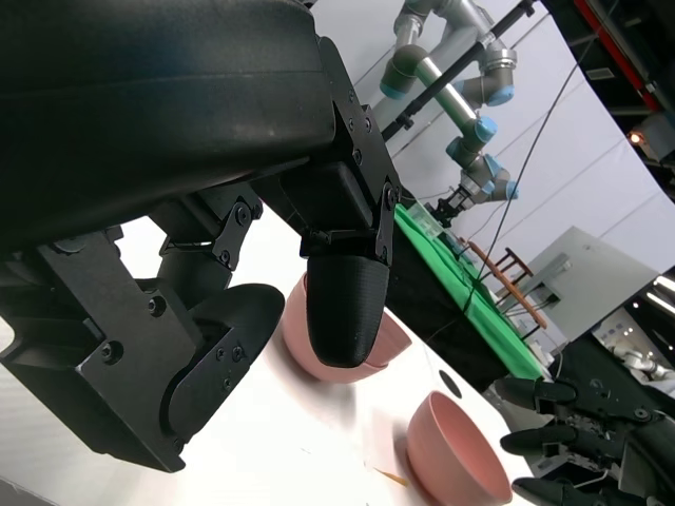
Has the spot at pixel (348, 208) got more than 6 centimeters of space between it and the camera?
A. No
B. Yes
B. Yes

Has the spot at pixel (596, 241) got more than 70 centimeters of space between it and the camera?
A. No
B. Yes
B. Yes

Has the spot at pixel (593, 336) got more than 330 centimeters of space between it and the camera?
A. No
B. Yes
A. No

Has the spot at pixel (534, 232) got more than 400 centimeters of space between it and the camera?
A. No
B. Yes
A. No

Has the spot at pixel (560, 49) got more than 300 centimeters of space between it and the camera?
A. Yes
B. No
B. No

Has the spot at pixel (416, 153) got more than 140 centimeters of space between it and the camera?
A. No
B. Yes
B. Yes

